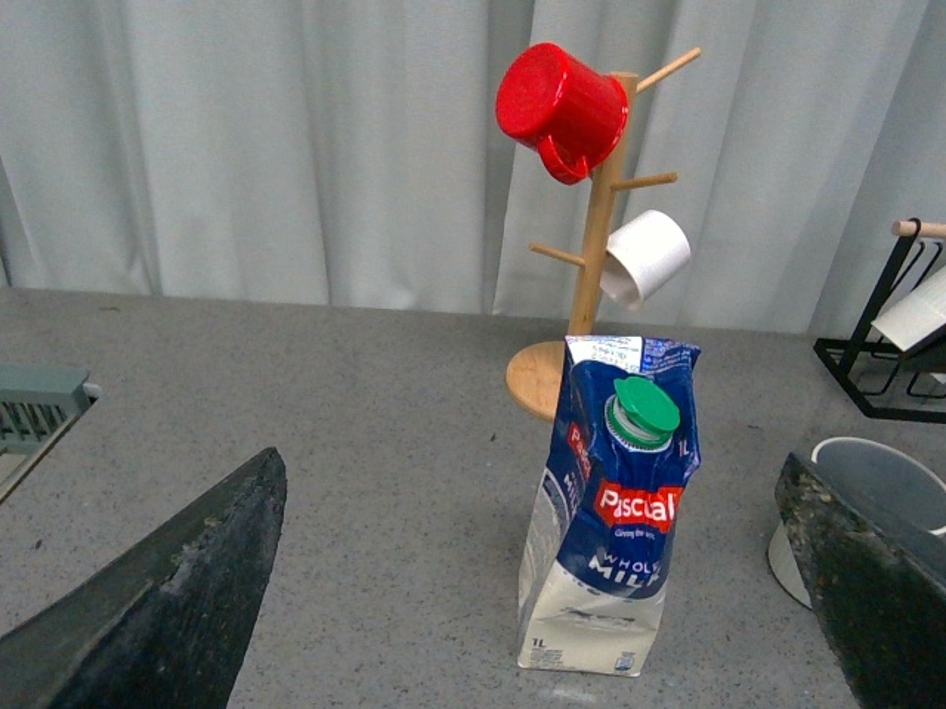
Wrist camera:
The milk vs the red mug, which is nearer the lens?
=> the milk
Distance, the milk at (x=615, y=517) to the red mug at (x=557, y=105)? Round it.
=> 0.27 metres
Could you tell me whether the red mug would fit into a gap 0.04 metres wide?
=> no
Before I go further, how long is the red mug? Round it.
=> 0.09 metres
